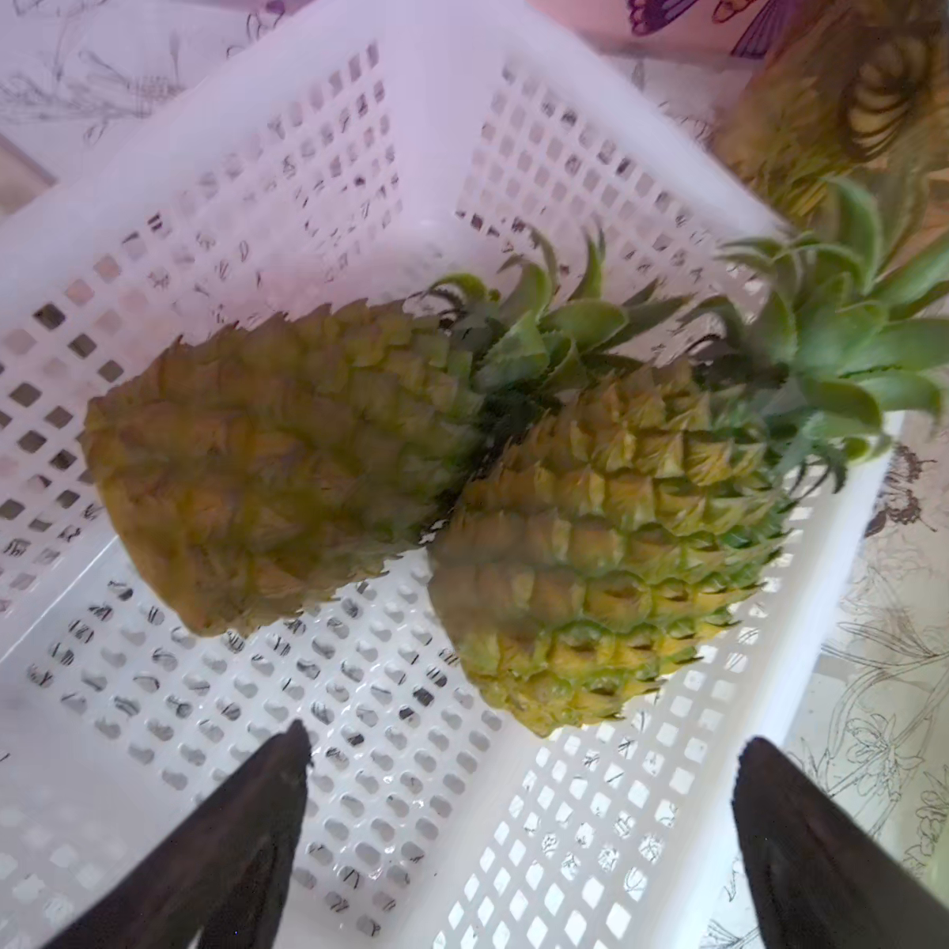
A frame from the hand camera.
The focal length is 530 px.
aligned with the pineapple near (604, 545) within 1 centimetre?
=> nope
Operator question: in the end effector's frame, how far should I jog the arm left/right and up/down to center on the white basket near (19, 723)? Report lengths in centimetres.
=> left: 19.2 centimetres, then down: 8.6 centimetres
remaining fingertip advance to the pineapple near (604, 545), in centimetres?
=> 7.2 centimetres
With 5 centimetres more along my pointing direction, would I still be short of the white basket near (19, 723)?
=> yep
